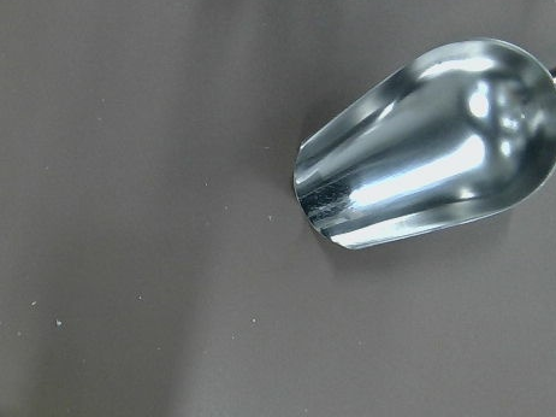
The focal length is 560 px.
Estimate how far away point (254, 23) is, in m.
0.345
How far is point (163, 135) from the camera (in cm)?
34.2
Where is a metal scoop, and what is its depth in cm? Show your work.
Location: (456, 136)
Endpoints: (438, 47), (480, 218)
Span in pixels = sqrt((480 - 438)^2 + (218 - 47)^2) = 176 px
True span ≈ 9.7 cm
Distance = focal length * true span / span in pixels = 560 * 9.7 / 176 = 30.9 cm
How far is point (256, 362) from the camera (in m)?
0.335
